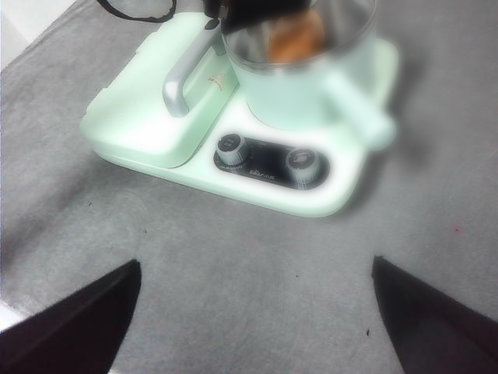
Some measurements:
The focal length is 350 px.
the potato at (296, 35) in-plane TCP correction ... right: 0.041 meters / up: 0.085 meters
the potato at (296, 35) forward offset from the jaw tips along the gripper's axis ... 0.286 meters
